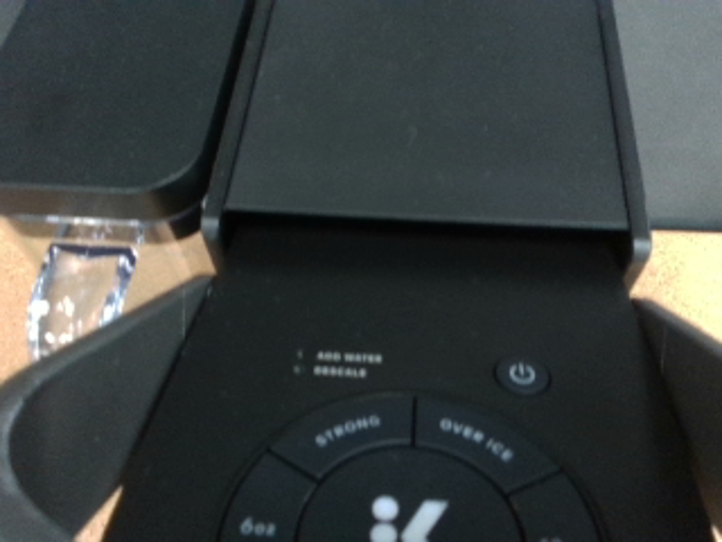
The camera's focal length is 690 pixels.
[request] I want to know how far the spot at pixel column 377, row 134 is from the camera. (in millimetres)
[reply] The spot at pixel column 377, row 134 appears at a camera distance of 199 millimetres.
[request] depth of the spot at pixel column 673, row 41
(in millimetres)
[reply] Measured from the camera, the spot at pixel column 673, row 41 is 455 millimetres away.
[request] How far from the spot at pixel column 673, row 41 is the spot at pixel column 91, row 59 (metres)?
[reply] Between the spot at pixel column 91, row 59 and the spot at pixel column 673, row 41, the distance is 0.376 metres.
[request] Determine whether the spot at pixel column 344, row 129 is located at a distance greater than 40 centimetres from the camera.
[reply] Nope.
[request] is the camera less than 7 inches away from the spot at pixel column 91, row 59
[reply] Nope.
